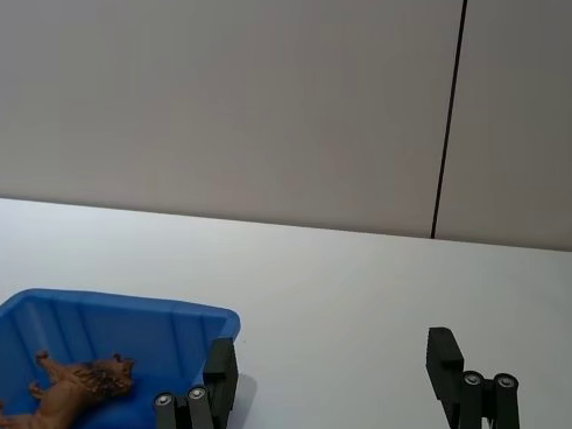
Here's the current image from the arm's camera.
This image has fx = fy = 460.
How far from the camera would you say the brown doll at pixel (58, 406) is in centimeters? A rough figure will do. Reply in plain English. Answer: The brown doll at pixel (58, 406) sits about 32 cm away.
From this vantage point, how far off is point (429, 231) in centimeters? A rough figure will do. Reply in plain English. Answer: It's 56 cm away.
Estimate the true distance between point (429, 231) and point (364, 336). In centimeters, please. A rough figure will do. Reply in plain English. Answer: It comes to 20 cm.
